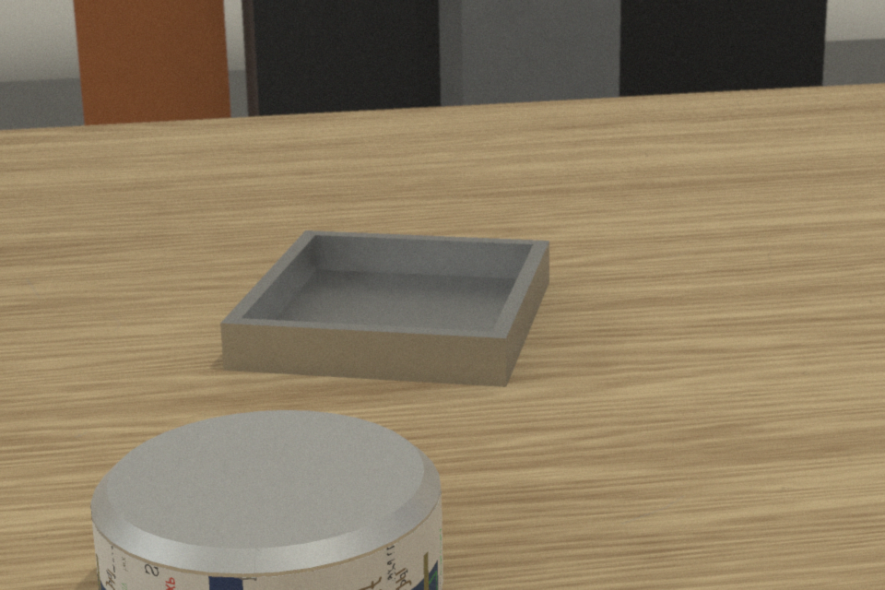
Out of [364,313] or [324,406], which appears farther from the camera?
[364,313]

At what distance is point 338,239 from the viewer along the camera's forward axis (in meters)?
0.644

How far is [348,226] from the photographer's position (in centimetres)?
71.4

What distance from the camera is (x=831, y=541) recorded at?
438mm

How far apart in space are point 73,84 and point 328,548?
15.495 feet

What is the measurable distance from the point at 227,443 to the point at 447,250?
0.759 ft

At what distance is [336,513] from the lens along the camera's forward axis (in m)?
0.382

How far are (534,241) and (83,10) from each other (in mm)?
2027

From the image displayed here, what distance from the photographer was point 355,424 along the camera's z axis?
1.407 feet

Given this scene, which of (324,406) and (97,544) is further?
(324,406)

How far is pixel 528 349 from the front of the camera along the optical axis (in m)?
0.572

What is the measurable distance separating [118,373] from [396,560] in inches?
8.18

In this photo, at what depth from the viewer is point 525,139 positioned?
0.852 meters

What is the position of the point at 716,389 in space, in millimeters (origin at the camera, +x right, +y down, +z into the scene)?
(89, 31, 536)

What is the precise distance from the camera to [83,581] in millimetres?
425

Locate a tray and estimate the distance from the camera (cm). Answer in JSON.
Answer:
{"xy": [391, 297], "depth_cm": 61.7}

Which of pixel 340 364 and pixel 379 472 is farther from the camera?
pixel 340 364

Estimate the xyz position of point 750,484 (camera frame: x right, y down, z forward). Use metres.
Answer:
(0.088, 0.054, 0.470)
